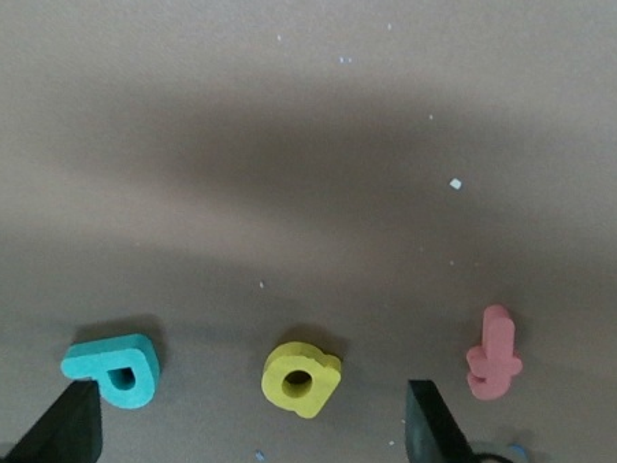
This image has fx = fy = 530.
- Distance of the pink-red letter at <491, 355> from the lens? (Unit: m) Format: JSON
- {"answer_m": 0.182}
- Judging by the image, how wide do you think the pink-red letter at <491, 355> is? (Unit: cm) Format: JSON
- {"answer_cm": 1.6}
